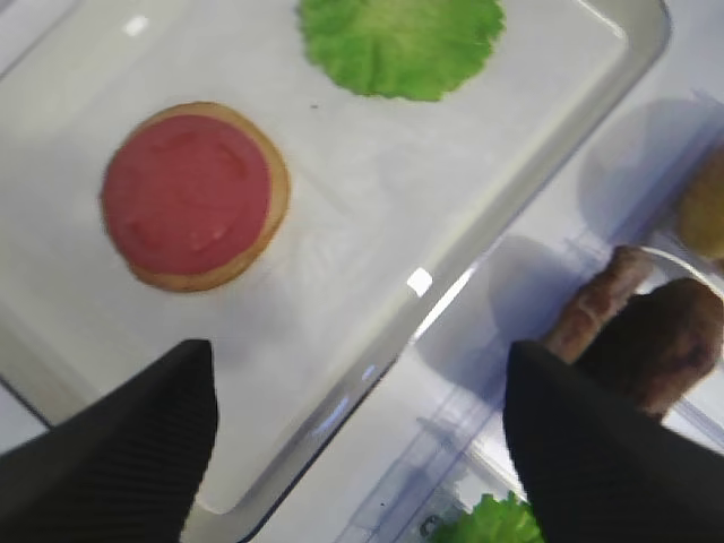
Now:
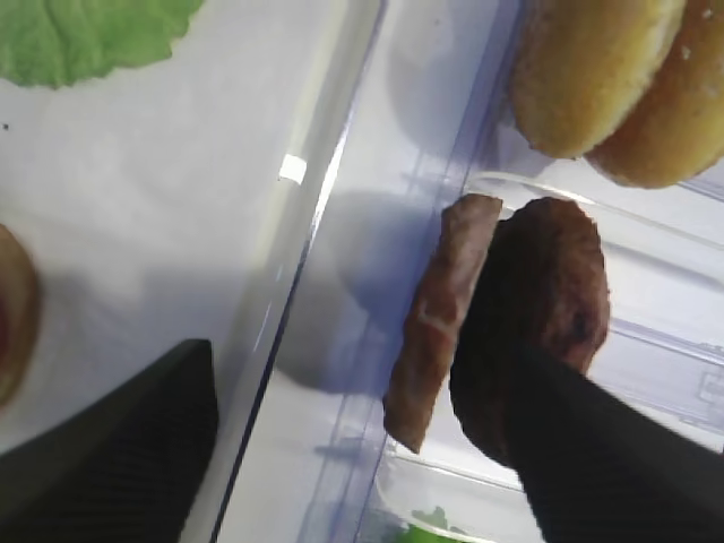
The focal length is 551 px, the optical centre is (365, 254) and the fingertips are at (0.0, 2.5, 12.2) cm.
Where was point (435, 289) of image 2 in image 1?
[597, 289]
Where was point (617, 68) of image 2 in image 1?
out of view
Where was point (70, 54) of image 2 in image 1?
[376, 77]
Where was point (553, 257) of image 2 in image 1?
[685, 310]
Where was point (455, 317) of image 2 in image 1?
[605, 312]
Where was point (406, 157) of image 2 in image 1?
[573, 228]
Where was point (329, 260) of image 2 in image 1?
[486, 280]
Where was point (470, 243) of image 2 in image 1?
[633, 269]
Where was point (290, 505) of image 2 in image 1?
[381, 453]
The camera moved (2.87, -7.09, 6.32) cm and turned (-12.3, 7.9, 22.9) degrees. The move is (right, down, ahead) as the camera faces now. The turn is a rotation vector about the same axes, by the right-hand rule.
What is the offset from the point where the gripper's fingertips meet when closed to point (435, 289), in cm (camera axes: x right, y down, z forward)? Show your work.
In image 1: (597, 289)
Lens distortion: small
With the camera's turn undone = (597, 289) rotated by (12.3, -7.9, -22.9) degrees = (491, 97)
Parallax in y = 97 - 289 = -192 px
Pixels from centre = 97 - 254 = -157 px
Depth = (focal length * move down - pixels from centre * move ahead) / parallax = (551 * (-7.09) - (-157) * 6.32) / (-192) = (-3906.59 - (-992.24)) / (-192) = -2914.35 / (-192) = 15.2 cm
Right of the camera = (x - centre x) * depth / focal length = (435 - 365) * 15.2 / 551 = 1.9 cm
Down from the camera = (y - centre y) * depth / focal length = (289 - 254) * 15.2 / 551 = 1.0 cm
Offset = (right, down, depth) - fingertips = (1.9, 1.0, 15.2) - (0.0, 2.5, 12.2) = (1.9, -1.5, 3.0) cm
Would closing now pinch that exact spot? no
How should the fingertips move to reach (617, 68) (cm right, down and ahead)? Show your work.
In image 1: out of view, so can't triangulate
Depth ≈ 15.7 cm
Right of the camera = (x - centre x) * depth / focal length = (617 - 365) * 15.7 / 551 = 7.2 cm
Down from the camera = (y - centre y) * depth / focal length = (68 - 254) * 15.7 / 551 = -5.3 cm
Offset = (right, down, depth) - fingertips = (7.2, -5.3, 15.7) - (0.0, 2.5, 12.2) = (7.2, -7.8, 3.5) cm
Would closing now pinch that exact spot? no
